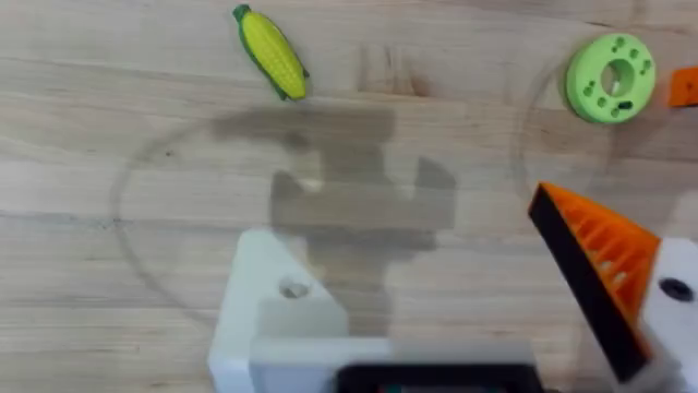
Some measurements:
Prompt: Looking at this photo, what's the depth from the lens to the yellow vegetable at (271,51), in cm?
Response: ~37.0cm

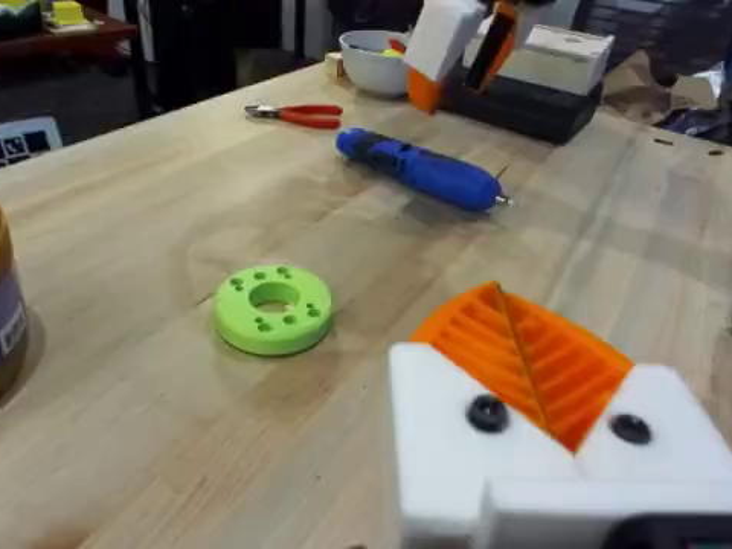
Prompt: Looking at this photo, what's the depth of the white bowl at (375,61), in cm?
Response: ~82.4cm

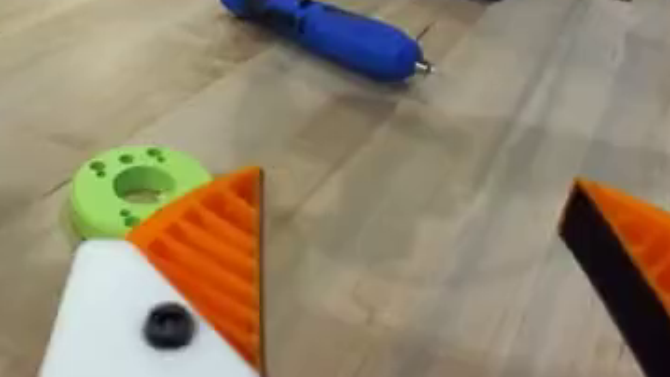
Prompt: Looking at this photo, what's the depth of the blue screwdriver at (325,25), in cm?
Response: ~59.4cm

